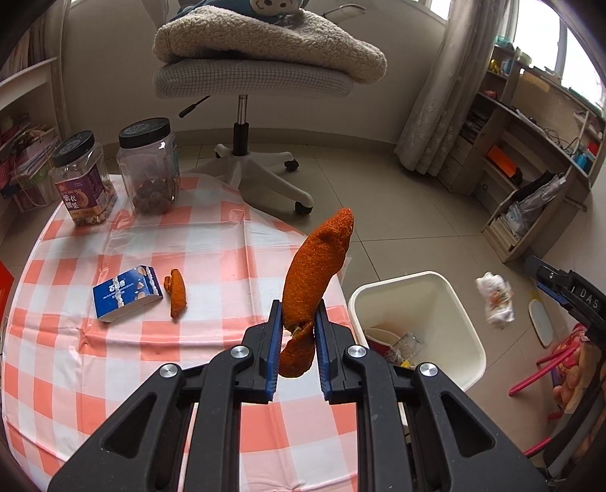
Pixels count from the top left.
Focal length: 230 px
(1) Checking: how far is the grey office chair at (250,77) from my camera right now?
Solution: roughly 34.0 cm
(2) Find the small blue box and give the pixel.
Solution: (127,298)
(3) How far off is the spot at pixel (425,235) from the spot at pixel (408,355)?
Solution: roughly 64.5 cm
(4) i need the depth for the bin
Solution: roughly 33.4 cm
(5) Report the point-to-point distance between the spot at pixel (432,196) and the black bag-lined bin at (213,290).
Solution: black bag-lined bin not found
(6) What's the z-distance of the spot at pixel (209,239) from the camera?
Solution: roughly 35.1 cm
